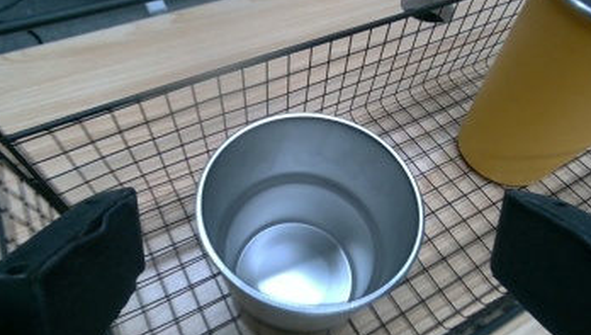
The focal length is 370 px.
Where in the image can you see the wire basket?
(174, 136)

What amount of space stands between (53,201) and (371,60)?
0.798 ft

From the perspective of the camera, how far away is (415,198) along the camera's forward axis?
0.134m

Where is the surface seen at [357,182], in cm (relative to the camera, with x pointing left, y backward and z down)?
(-2.7, -16.6, 0.7)

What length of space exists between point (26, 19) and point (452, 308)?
0.224 m

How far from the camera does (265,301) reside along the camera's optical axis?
4.12 inches

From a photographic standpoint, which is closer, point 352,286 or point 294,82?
point 352,286

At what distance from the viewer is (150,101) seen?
26.2cm

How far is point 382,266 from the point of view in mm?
155

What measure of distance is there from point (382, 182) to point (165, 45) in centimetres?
22.8

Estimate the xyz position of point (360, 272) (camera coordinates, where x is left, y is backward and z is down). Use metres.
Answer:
(-0.033, -0.185, 0.053)

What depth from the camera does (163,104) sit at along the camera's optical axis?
0.262 m

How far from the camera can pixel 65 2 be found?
53.89 inches

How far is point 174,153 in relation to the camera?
236 millimetres

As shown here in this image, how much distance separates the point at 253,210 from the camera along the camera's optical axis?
185 millimetres

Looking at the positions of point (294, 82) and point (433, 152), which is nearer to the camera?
point (433, 152)

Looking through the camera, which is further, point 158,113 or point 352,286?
point 158,113

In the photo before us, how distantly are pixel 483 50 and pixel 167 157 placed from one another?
0.885 ft
